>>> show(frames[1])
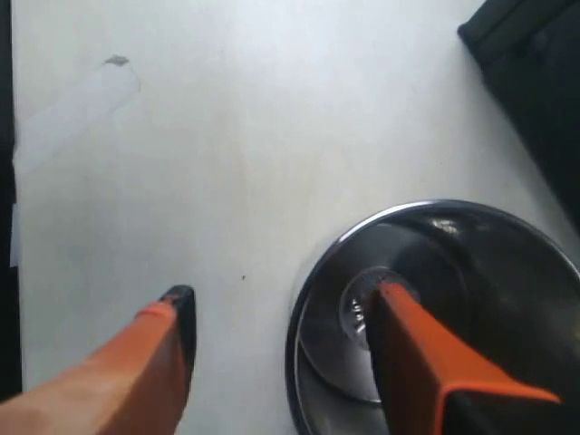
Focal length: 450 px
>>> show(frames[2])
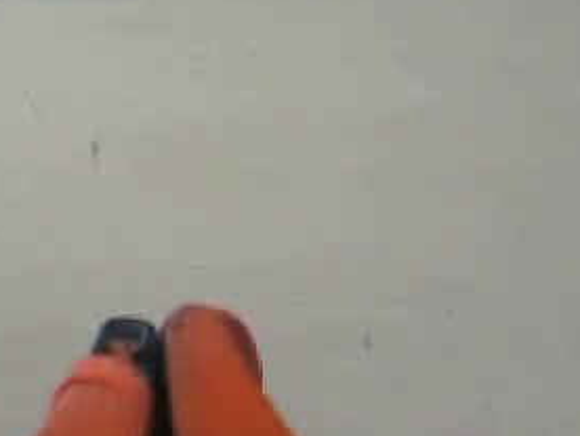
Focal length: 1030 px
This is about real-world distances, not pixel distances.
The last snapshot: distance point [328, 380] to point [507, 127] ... 19.7 centimetres.
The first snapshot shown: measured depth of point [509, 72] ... 18.9 centimetres.
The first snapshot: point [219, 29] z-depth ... 20.5 centimetres.
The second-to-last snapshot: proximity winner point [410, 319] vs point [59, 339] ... Point [410, 319].
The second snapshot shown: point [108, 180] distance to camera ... 51.6 centimetres.
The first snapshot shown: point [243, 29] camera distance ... 20.5 centimetres.
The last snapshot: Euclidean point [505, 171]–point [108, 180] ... 19.6 centimetres.
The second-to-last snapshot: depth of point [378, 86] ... 20.1 centimetres.
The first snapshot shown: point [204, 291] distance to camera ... 19.3 centimetres.
